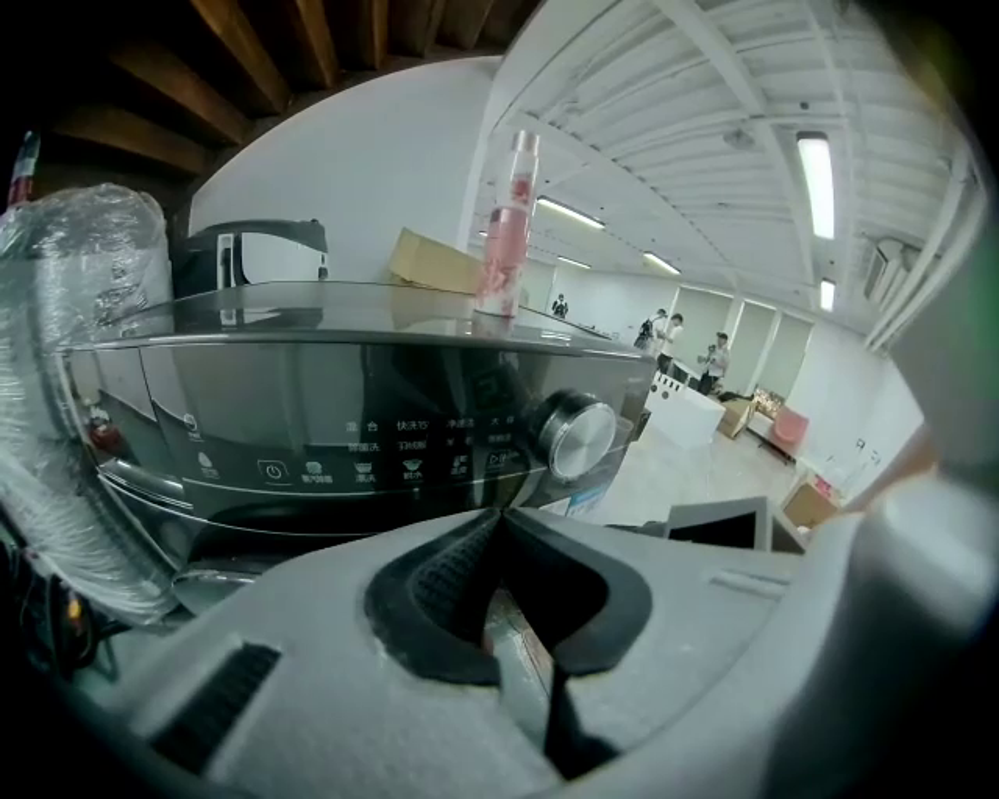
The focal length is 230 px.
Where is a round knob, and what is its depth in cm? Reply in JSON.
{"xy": [578, 434], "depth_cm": 15.4}
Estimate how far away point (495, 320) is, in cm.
20.2
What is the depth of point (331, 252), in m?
1.05
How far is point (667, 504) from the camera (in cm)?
155.2
